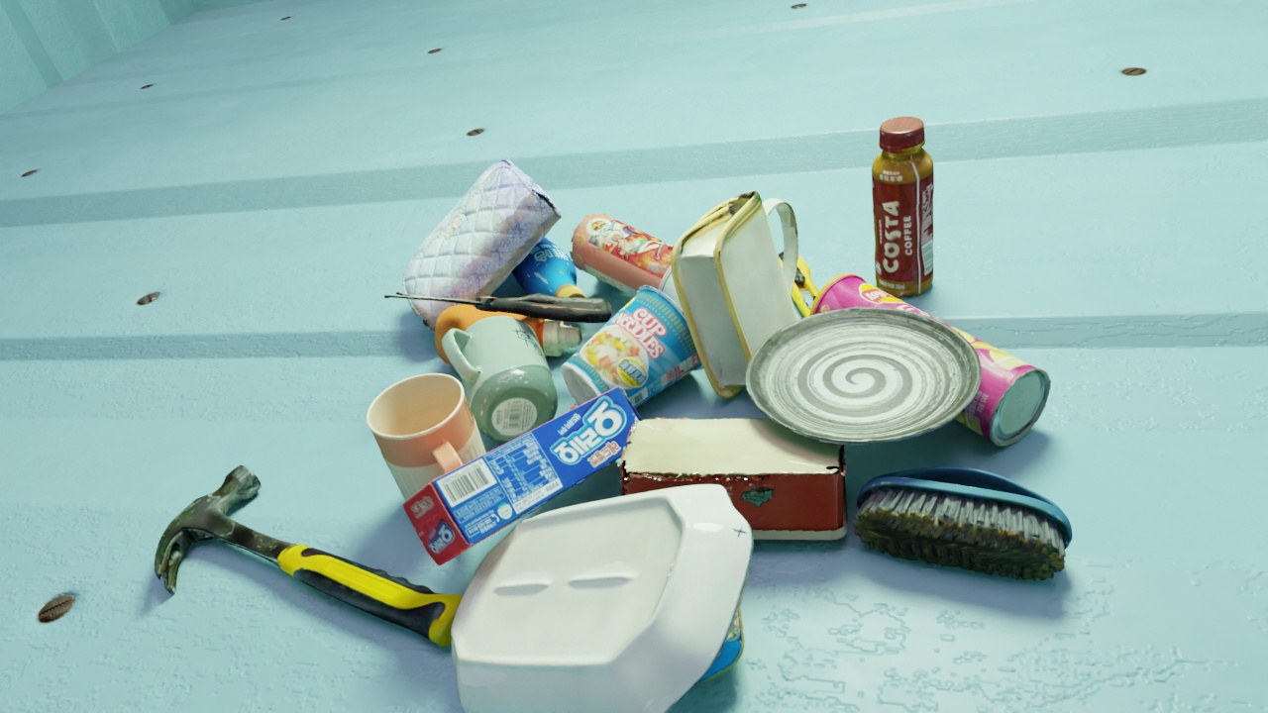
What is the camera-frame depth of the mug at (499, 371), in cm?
84.9
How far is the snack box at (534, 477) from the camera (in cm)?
71.5
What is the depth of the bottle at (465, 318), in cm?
94.6
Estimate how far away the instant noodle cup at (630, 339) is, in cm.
84.5
